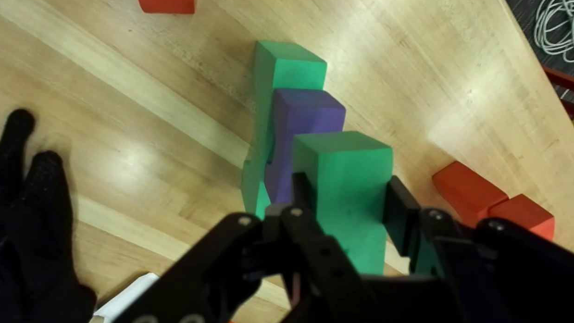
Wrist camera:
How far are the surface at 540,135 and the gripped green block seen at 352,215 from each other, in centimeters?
38.6 centimeters

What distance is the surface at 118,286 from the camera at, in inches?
14.8 inches

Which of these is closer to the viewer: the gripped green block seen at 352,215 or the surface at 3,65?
the gripped green block seen at 352,215

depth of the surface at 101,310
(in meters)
0.381 meters

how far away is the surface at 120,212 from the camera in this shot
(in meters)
0.334 meters

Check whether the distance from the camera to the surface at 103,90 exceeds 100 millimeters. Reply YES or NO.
YES

